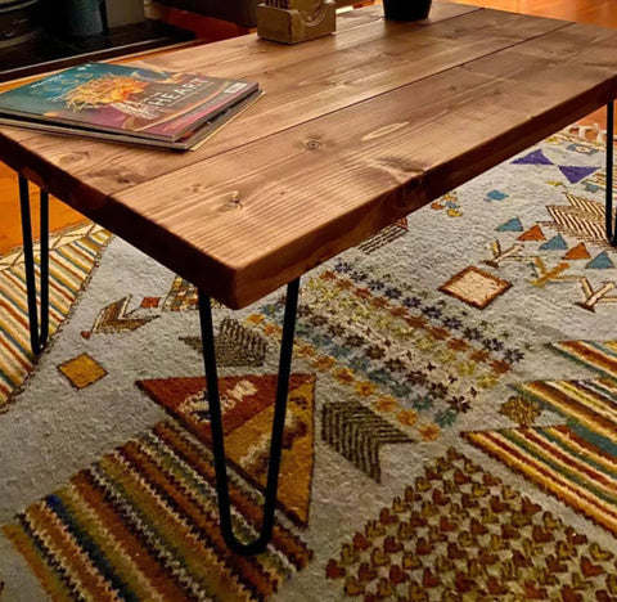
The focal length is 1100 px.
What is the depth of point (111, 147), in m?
1.423
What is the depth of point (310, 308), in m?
1.934
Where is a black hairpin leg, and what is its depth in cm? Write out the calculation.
Position in the image: (277, 423)
Endpoints: (243, 555), (292, 282)
Size in pixels = √((292 − 243)² + (555 − 282)²) = 277 px
Physical size ≈ 35.0 cm
Distance from the camera = focal length × physical size / size in pixels = 1100 × 35.0 / 277 = 139.0 cm
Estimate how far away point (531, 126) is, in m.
1.518
